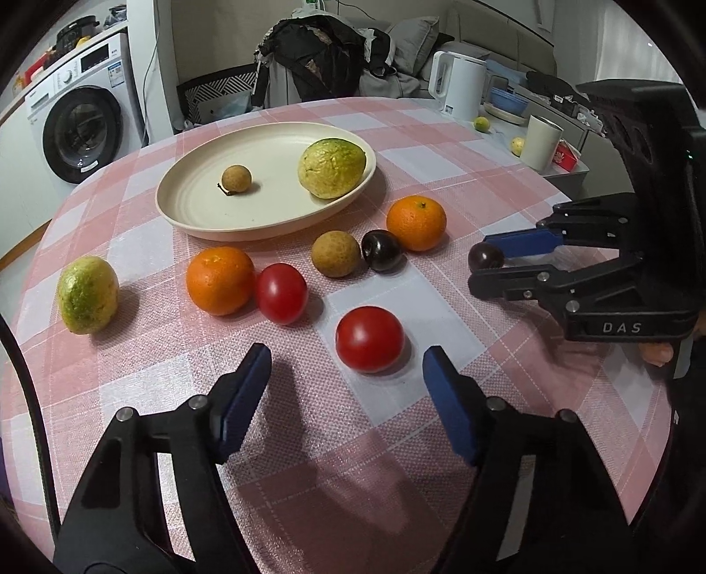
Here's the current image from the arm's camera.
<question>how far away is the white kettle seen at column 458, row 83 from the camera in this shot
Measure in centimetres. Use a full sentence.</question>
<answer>Along the camera's viewing axis, the white kettle seen at column 458, row 83 is 68.4 cm out.</answer>
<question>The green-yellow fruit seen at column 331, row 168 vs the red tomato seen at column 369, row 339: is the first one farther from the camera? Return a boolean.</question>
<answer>true</answer>
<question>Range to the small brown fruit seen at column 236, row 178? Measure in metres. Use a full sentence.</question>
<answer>Relative to the camera, the small brown fruit seen at column 236, row 178 sits at a depth of 0.199 m.</answer>
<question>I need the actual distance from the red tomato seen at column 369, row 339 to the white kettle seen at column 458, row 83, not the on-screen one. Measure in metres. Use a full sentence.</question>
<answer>The direct distance between the red tomato seen at column 369, row 339 and the white kettle seen at column 458, row 83 works out to 0.961 m.</answer>
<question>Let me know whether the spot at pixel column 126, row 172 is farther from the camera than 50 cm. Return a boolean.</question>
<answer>false</answer>
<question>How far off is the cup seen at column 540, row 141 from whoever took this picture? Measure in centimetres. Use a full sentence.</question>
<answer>The depth of the cup seen at column 540, row 141 is 46.6 cm.</answer>
